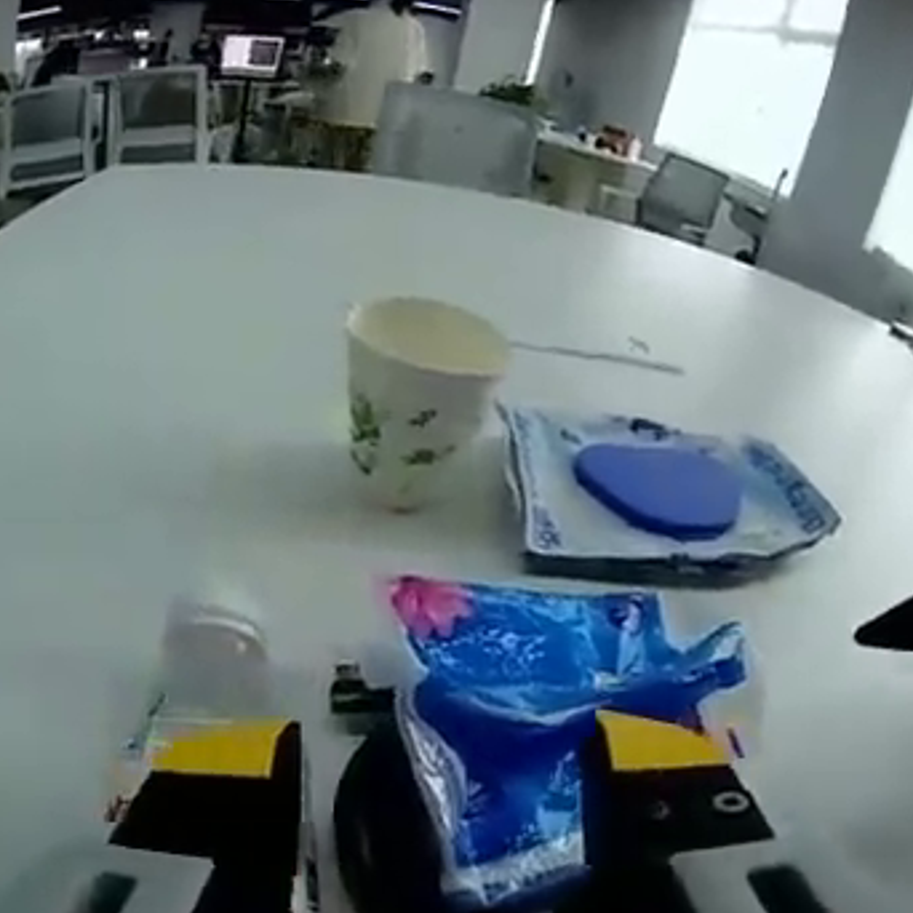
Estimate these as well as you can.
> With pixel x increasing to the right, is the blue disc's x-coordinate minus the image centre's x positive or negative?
positive
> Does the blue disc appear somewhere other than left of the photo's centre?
yes
